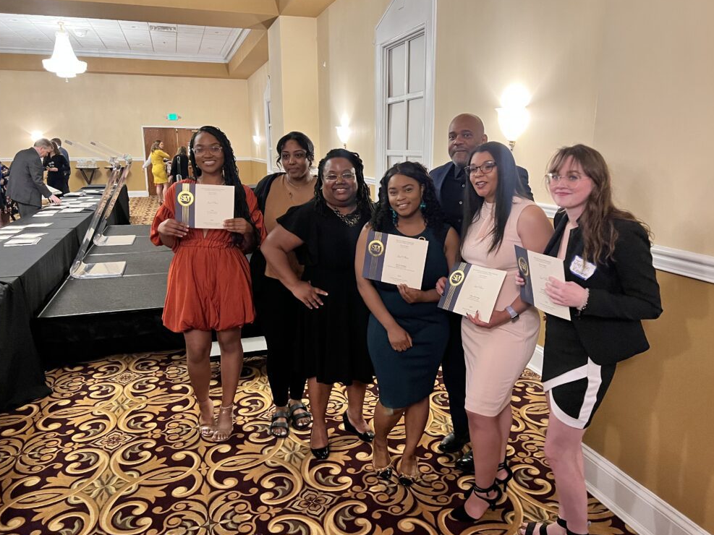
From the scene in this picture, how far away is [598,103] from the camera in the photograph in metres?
2.00

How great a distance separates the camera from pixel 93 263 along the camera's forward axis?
15.7 feet

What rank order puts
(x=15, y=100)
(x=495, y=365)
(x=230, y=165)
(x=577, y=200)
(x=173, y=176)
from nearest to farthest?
(x=577, y=200) → (x=495, y=365) → (x=230, y=165) → (x=173, y=176) → (x=15, y=100)

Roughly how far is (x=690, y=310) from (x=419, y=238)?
3.06 ft

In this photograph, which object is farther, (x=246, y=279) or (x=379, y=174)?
(x=379, y=174)

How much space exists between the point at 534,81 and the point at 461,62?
36.5 inches

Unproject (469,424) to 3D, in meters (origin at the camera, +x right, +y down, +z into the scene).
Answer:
(0.42, 0.58, 1.92)

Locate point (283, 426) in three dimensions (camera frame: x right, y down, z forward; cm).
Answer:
(-38, 82, 267)

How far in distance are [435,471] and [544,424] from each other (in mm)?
768

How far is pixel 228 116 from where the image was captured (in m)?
14.9

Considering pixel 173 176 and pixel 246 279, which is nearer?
pixel 246 279

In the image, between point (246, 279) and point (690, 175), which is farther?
point (246, 279)

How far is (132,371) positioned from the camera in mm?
3460

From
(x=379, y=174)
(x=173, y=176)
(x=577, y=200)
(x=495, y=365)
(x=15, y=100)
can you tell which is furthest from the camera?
(x=15, y=100)

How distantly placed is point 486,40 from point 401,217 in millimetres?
2344

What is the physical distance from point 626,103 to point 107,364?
3432mm

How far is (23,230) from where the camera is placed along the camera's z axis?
15.7ft

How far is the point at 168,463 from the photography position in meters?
2.42

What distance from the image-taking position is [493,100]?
363cm

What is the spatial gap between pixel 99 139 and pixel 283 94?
29.5ft

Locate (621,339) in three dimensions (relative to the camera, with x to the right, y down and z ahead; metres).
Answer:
(0.79, 0.21, 1.54)

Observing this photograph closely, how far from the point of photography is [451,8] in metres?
4.07

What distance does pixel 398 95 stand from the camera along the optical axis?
17.6ft
